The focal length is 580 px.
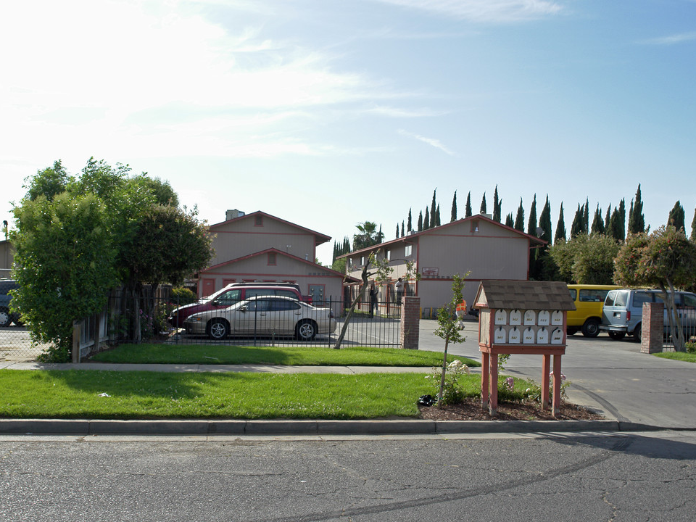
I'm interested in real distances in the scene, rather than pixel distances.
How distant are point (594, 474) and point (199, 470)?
408 cm

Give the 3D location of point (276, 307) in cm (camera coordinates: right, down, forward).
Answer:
(-219, 144, 1791)

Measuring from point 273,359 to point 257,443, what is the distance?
5427 millimetres

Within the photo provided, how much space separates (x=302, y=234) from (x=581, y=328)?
19286 millimetres

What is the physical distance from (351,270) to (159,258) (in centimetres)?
4512

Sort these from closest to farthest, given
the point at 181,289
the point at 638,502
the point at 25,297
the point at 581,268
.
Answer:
the point at 638,502
the point at 25,297
the point at 181,289
the point at 581,268

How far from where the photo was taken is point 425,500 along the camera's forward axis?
17.0 ft

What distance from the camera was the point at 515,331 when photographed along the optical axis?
8396 mm

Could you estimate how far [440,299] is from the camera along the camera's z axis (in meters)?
39.8

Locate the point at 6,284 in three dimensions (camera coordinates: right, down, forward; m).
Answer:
(-12.45, 0.86, 21.20)

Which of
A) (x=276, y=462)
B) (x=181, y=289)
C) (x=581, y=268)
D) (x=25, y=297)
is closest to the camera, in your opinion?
(x=276, y=462)

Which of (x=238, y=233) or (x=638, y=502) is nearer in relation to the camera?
(x=638, y=502)

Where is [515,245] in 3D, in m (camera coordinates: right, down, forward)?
(11.58, -1.08, 40.53)

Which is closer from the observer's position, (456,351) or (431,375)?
(431,375)

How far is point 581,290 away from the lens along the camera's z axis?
81.2ft

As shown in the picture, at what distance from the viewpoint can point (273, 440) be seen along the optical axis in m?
7.19

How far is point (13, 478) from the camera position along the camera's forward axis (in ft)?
17.8

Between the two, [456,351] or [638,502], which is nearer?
[638,502]

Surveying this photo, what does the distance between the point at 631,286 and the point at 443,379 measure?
517 inches

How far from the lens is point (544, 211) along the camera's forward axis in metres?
61.6

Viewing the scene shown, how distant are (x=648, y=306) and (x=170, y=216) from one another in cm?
1428

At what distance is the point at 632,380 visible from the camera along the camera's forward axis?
11876mm

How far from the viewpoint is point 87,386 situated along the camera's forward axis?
30.0 feet
